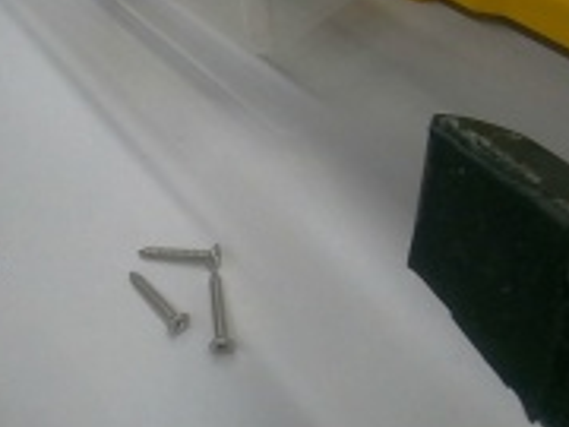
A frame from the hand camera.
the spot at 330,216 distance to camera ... 8 inches
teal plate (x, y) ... not in this picture
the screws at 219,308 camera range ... 7 inches
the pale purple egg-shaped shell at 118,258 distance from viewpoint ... no pale purple egg-shaped shell in this image
